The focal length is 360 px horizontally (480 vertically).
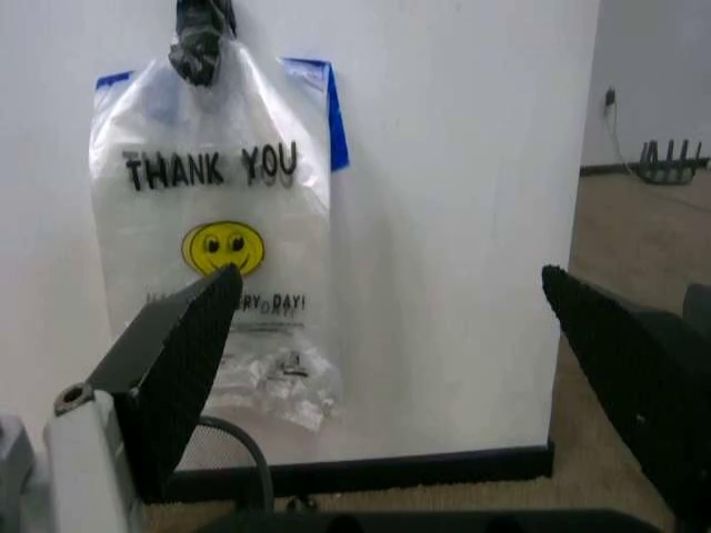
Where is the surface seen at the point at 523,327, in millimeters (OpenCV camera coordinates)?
(278, 73, 583)

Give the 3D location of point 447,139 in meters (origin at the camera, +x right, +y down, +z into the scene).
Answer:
(0.133, -0.133, 0.506)

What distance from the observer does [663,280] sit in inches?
51.65

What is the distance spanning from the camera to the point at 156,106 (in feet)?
1.500

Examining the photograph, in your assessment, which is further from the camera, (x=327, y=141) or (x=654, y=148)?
(x=654, y=148)

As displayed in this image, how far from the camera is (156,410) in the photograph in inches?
3.00

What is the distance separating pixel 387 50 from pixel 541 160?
249mm

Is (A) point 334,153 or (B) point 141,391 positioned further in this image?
(A) point 334,153

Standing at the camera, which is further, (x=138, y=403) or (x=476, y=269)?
(x=476, y=269)

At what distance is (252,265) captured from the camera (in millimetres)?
481

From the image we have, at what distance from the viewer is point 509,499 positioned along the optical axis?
0.626 metres

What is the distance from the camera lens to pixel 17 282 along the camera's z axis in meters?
0.554

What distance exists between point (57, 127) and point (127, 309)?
210 millimetres

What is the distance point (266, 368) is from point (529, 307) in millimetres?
411

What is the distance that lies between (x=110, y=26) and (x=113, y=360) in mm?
528

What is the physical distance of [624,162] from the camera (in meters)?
2.542

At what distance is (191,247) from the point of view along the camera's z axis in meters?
0.492

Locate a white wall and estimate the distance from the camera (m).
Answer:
(454, 221), 0.536 m

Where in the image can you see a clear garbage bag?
[217,238]
